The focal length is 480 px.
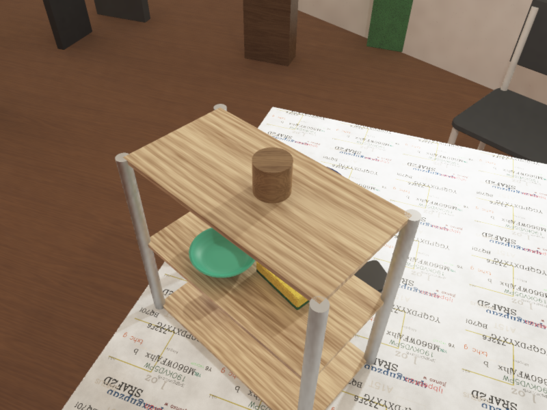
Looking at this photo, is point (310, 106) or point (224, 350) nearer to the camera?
point (224, 350)

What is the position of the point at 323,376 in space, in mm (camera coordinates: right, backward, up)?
(83, -793, -287)

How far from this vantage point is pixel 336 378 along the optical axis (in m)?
0.792

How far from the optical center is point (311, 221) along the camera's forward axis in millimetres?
575

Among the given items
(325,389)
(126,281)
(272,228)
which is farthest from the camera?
(126,281)

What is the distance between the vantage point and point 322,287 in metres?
0.503

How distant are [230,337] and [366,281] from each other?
288 mm

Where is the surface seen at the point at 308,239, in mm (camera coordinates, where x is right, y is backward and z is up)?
(41, -553, -40)

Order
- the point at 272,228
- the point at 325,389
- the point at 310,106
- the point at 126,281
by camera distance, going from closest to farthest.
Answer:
the point at 272,228
the point at 325,389
the point at 126,281
the point at 310,106

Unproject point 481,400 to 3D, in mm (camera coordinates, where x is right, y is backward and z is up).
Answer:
(338, -775, -319)

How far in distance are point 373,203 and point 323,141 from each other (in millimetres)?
715

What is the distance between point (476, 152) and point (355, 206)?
81.8 cm

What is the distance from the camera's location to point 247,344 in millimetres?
836

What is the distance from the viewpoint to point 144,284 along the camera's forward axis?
186.9 centimetres

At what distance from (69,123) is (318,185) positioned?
7.944 ft

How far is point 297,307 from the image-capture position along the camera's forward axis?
68.1cm

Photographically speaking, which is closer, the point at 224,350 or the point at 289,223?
the point at 289,223

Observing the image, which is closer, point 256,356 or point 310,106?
point 256,356

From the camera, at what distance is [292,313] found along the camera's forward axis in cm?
68.1

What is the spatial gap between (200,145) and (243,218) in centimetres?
16.2

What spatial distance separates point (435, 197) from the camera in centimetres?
113.6

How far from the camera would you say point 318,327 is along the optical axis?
499mm

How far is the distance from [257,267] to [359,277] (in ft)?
0.984
